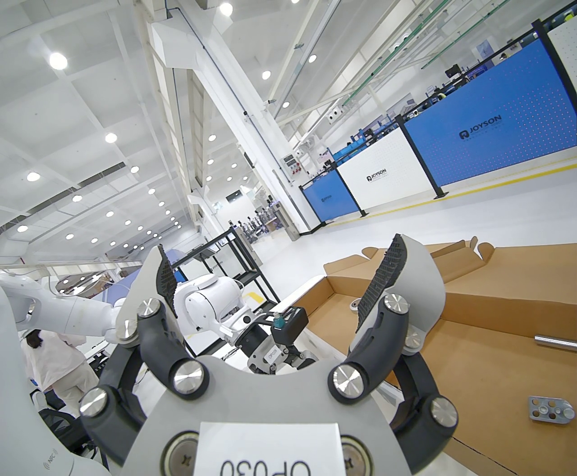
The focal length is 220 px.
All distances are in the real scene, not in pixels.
Going straight from point (x=39, y=204) to point (x=473, y=115) covers 6.93 m.
From the lens, point (x=395, y=285) is about 0.08 m away.
Point (x=177, y=122) lies at a distance from point (x=395, y=285) of about 4.94 m.
